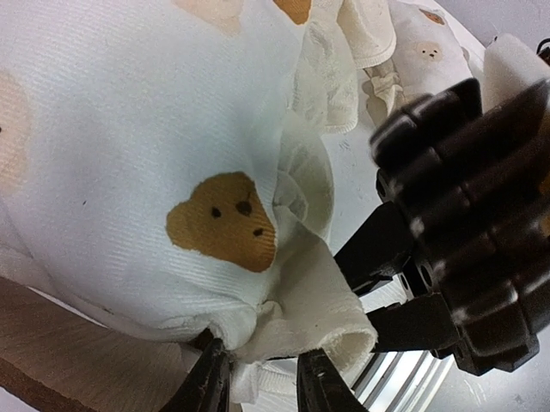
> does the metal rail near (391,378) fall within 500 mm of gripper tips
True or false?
True.
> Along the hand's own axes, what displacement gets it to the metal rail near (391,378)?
Right by 117 mm, down by 159 mm and forward by 71 mm.
